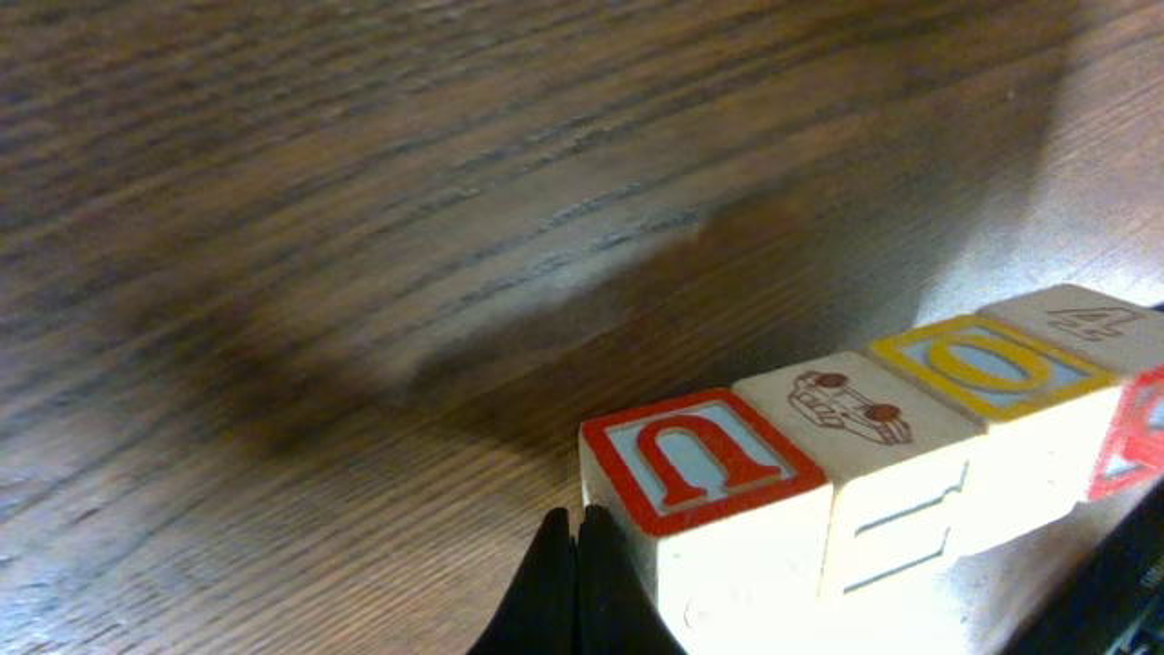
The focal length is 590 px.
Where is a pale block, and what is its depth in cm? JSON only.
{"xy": [892, 444], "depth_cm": 8.9}
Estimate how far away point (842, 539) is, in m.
0.088
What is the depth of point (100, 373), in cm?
6.5
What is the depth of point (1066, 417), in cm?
9.6
